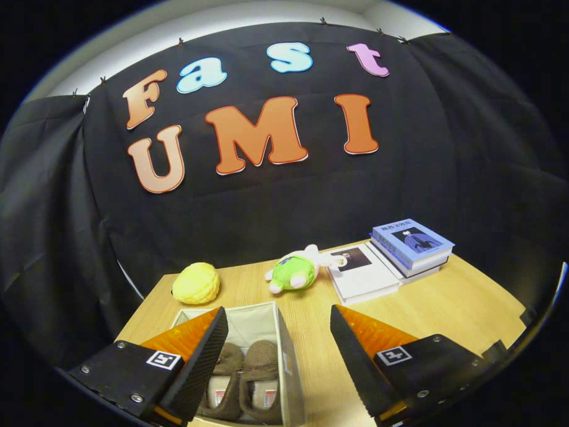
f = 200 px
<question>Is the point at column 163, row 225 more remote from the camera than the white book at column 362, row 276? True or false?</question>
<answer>True</answer>
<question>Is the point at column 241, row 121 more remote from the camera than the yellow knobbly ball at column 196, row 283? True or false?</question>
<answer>True</answer>
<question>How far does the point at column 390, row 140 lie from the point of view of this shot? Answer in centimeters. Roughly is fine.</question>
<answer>Close to 74 centimeters.</answer>
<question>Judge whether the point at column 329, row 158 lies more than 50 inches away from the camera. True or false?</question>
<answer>False</answer>
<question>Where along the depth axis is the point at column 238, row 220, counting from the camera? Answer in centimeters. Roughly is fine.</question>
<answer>About 79 centimeters from the camera.</answer>
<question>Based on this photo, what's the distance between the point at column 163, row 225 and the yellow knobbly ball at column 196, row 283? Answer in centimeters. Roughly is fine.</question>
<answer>42 centimeters or so.</answer>
